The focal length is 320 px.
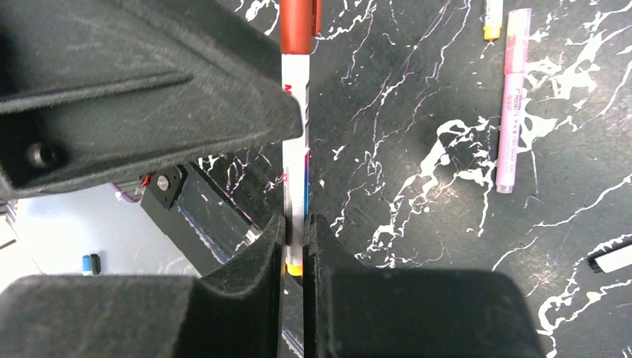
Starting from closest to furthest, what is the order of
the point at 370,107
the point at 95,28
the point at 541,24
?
the point at 95,28 < the point at 541,24 < the point at 370,107

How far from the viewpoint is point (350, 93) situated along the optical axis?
0.277m

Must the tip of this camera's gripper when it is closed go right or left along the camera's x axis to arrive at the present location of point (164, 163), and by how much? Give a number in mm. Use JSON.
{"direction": "left", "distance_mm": 36}

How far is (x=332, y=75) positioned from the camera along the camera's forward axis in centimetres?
28.2

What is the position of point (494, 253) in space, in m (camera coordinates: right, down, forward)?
(0.136, 0.054, 0.245)

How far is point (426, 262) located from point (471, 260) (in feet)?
0.116

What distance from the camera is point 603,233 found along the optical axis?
0.209 meters

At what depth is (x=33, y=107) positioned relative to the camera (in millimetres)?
79

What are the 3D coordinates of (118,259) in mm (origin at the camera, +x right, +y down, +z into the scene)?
(-334, 130, 542)

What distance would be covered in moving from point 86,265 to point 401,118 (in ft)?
2.076

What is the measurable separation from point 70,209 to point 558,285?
73.6 centimetres

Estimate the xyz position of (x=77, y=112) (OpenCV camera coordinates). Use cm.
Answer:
(-6.6, -1.9, 8.9)

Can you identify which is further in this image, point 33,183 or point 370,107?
point 370,107

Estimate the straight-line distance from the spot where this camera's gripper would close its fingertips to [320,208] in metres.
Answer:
0.167

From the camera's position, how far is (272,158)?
1.093 ft

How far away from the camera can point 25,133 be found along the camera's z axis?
8.6cm

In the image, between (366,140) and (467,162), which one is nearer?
(467,162)

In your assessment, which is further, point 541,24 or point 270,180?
point 270,180

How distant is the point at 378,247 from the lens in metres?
0.293

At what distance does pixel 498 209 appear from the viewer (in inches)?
9.37

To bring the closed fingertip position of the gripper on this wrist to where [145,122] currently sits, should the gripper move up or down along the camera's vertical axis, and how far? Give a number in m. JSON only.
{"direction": "up", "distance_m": 0.034}

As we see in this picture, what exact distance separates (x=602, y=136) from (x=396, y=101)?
0.135m

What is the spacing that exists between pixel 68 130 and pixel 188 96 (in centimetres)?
3.6

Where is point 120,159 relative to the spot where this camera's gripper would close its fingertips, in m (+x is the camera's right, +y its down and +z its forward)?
(-0.049, -0.024, -0.056)

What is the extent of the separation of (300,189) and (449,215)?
0.168 metres

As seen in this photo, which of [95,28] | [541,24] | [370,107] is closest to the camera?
[95,28]

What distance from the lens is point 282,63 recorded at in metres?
0.114
